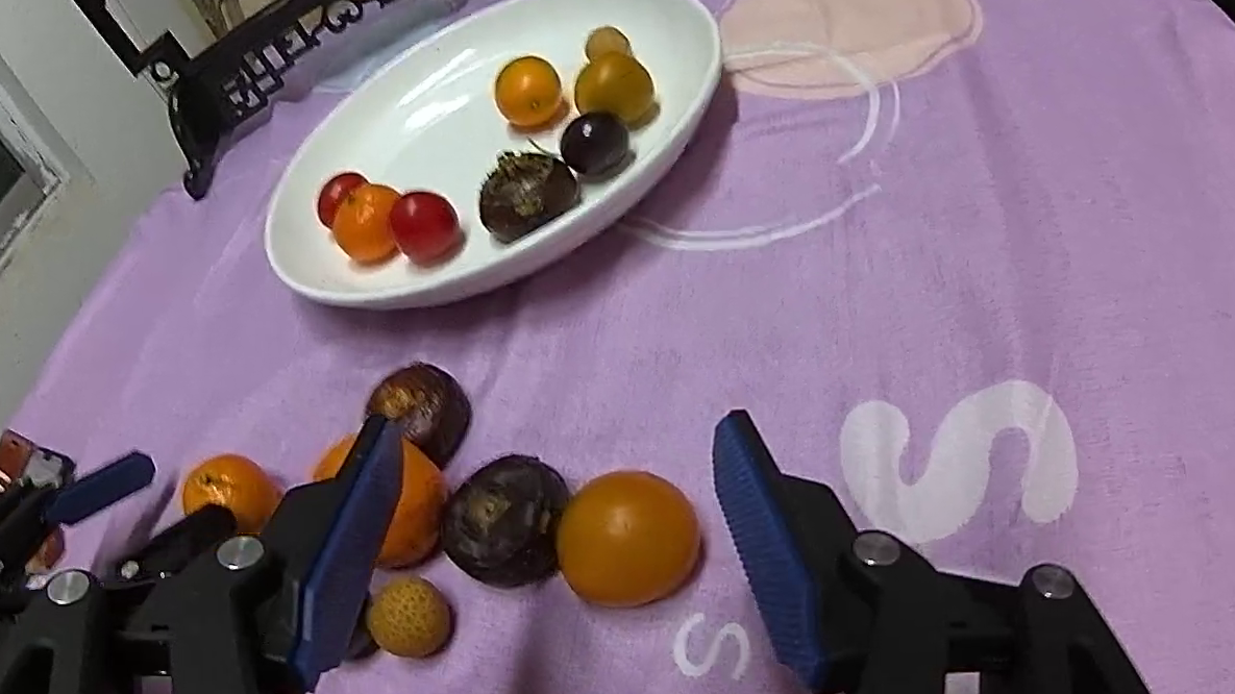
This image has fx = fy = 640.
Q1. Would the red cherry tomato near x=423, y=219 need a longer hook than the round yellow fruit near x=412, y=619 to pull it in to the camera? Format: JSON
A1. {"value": "yes"}

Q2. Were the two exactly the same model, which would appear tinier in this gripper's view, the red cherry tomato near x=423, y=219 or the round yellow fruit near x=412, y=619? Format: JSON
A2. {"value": "the red cherry tomato"}

